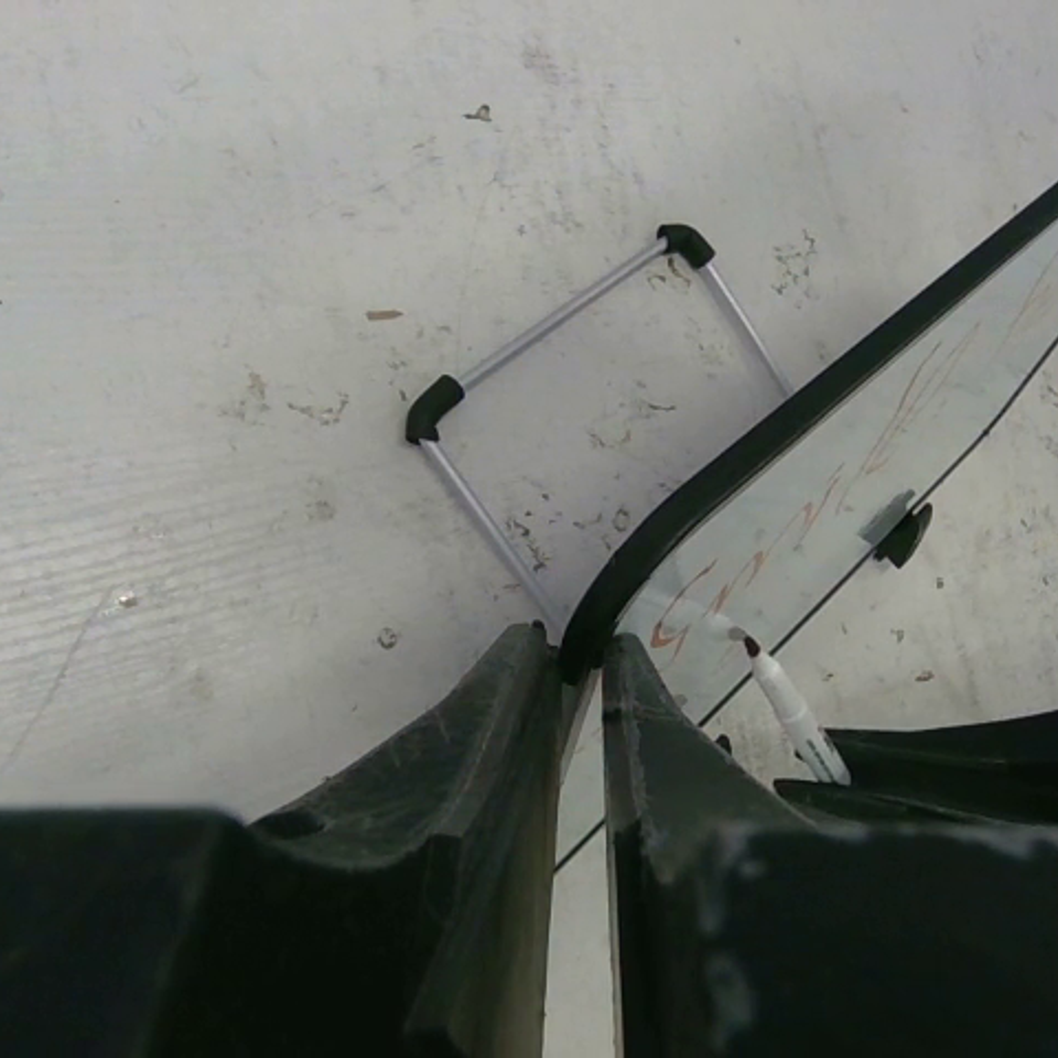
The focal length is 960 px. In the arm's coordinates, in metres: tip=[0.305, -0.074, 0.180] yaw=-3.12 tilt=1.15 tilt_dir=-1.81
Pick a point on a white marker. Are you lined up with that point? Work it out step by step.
White marker: at (825, 759)
Going straight down, the gripper lands at: (317, 687)
Error right in the image ≈ 0.141 m
Error up in the image ≈ -0.021 m
Image right, in the arm's axes = (cos(yaw), sin(yaw)) = (cos(-3.12), sin(-3.12)) = (-1.000, -0.022)
Image up, in the arm's axes = (-sin(yaw), cos(yaw)) = (0.022, -1.000)
Move = error right × image right + error up × image up = 0.141 × (-1.000, -0.022) + (-0.021) × (0.022, -1.000) = (-0.141, 0.018) m
Goal = tip + move = (0.305, -0.074) + (-0.141, 0.018) = (0.164, -0.056) m
Distance to move = √((-0.141)² + 0.018²) = 0.142 m
Lined up (within 0.02 m)? 0.142 ≥ 0.02, so no
